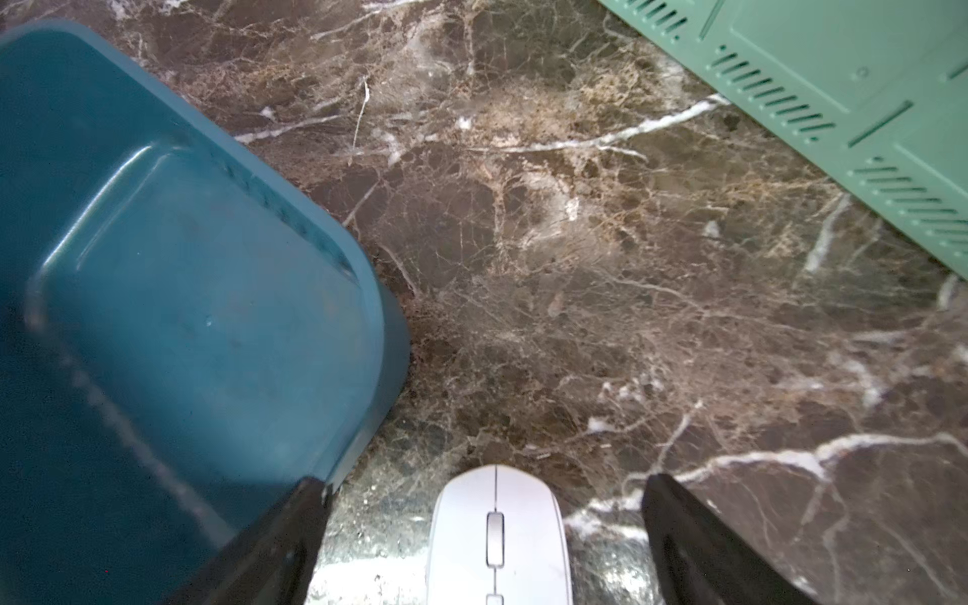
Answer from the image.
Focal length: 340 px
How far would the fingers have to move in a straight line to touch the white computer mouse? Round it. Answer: ~5cm
